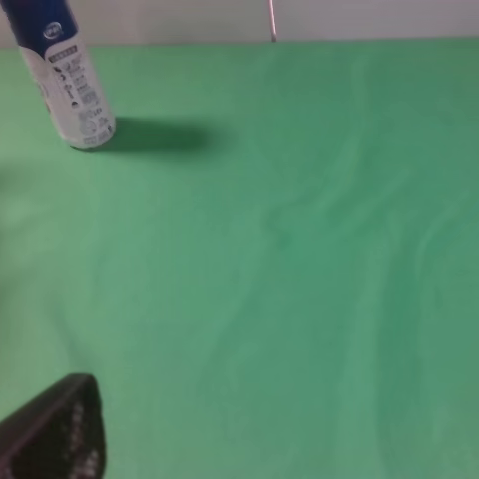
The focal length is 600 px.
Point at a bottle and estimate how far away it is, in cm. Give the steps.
Pixel: (53, 49)
Edges: (34, 79), (88, 57)
Apparent size = sqrt((88 - 34)^2 + (79 - 57)^2) = 58 px
Actual size: about 4.6 cm
Depth = focal length * actual size / apparent size = 600 * 4.6 / 58 = 47.6 cm
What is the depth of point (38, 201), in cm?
50.5
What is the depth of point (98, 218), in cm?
49.0
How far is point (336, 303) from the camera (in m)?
0.425
